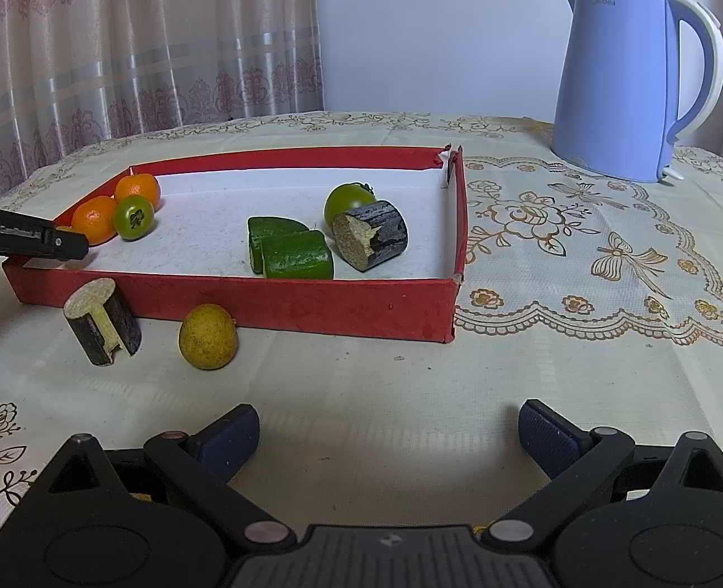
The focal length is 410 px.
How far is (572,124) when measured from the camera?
1.313 feet

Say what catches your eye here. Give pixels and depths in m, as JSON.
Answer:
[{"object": "desk", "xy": [393, 372], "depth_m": 0.176}]

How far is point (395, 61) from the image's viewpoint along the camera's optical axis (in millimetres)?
1103

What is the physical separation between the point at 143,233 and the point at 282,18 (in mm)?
1166

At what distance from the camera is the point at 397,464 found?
0.454 ft

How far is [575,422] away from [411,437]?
67mm

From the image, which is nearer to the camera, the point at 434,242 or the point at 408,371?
the point at 408,371

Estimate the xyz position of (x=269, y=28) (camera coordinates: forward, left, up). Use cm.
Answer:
(108.5, 29.9, 82.1)

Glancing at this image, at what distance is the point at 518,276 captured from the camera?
9.08 inches

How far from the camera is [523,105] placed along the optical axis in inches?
38.54

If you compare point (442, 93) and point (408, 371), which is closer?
point (408, 371)

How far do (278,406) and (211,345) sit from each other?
40mm

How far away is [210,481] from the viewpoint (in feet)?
0.23

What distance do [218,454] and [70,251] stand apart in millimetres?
187

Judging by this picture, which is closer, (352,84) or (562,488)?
(562,488)

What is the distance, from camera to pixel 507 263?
243 millimetres

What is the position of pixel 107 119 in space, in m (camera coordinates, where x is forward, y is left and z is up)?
(0.817, 0.624, 0.426)

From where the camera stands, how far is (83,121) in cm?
77.6
